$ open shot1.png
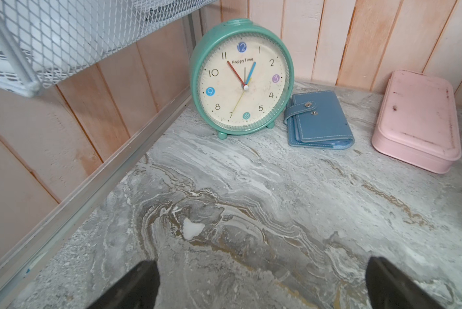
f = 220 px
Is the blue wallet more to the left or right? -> right
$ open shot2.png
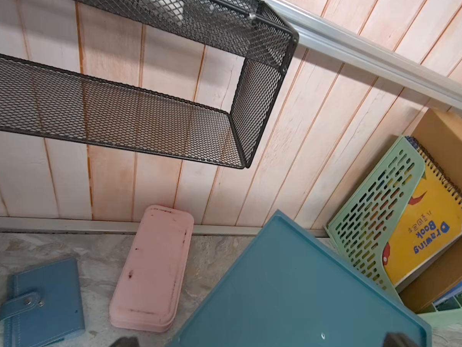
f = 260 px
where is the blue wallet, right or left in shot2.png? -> left
